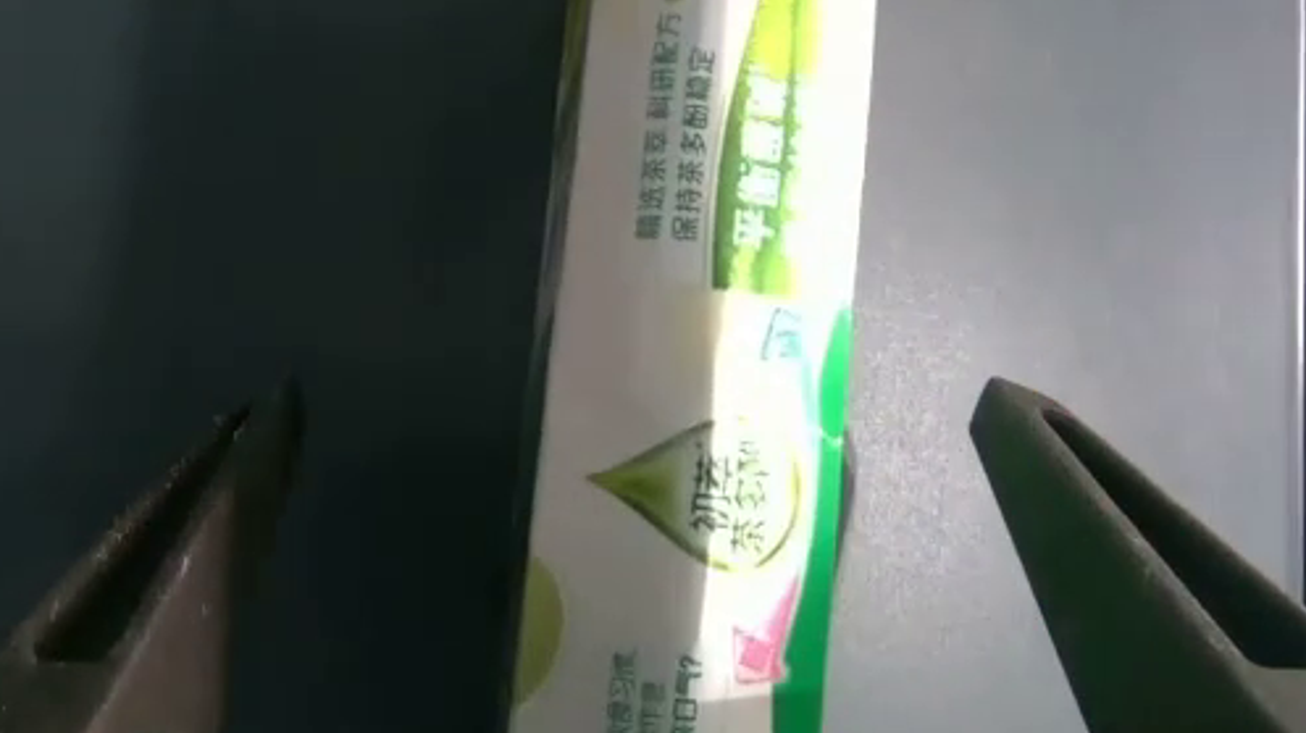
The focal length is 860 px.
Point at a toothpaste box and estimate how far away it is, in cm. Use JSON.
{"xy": [718, 56], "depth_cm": 9.5}
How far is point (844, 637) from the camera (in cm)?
14.5
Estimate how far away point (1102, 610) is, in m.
0.095
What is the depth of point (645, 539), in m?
0.093
